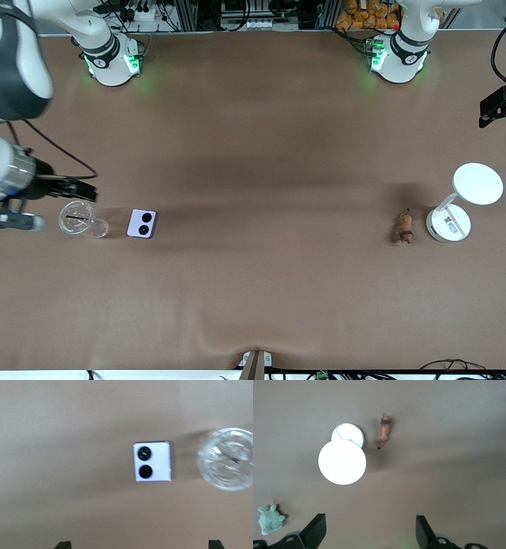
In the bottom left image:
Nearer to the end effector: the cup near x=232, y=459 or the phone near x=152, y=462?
Closest is the cup.
